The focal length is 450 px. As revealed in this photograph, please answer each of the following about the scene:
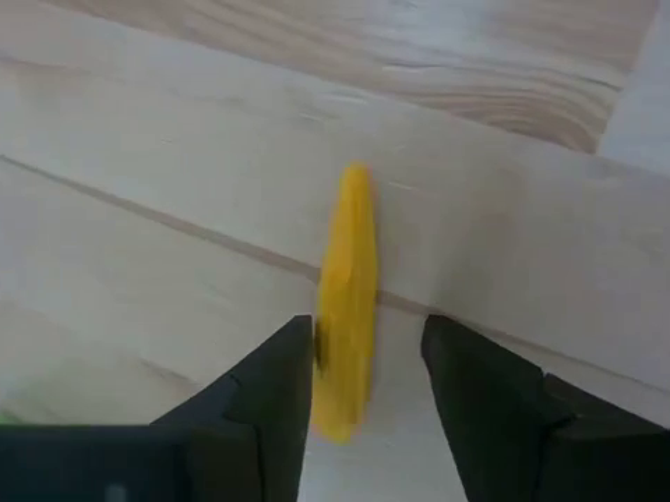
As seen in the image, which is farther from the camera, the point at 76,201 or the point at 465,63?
the point at 76,201

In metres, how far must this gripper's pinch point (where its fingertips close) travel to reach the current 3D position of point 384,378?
0.015

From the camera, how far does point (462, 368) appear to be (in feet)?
0.277

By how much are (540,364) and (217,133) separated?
9.6 cm

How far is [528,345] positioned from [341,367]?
44mm

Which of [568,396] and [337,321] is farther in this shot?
[337,321]

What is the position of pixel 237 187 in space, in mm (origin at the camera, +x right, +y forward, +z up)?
(-25, 115, 16)

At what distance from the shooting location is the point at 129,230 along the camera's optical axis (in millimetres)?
124

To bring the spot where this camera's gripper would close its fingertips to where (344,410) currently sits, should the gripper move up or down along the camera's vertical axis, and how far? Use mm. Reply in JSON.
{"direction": "down", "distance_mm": 21}

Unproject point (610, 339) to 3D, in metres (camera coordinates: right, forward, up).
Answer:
(0.062, 0.102, -0.020)

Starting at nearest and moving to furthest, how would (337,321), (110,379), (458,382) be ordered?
1. (458,382)
2. (337,321)
3. (110,379)

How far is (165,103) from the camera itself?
115 mm

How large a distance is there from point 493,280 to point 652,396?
4.4 centimetres

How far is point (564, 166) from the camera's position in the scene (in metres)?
0.098

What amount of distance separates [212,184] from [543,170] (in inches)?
3.09

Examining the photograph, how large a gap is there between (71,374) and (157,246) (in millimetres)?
53

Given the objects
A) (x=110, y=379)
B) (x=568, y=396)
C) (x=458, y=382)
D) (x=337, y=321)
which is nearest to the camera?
(x=568, y=396)

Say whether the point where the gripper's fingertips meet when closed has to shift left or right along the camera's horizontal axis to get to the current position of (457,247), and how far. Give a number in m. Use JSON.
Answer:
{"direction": "right", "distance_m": 0.019}

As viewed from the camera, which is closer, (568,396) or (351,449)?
(568,396)

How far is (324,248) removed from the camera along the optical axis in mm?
112

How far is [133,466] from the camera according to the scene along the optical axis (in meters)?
0.036

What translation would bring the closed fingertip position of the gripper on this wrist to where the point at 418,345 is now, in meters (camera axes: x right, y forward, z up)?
(0.011, 0.002, -0.004)

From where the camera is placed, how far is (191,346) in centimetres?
12.6

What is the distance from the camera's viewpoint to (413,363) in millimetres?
113

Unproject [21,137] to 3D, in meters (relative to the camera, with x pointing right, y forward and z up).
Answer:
(-0.088, 0.126, 0.032)

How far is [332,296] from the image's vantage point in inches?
4.20
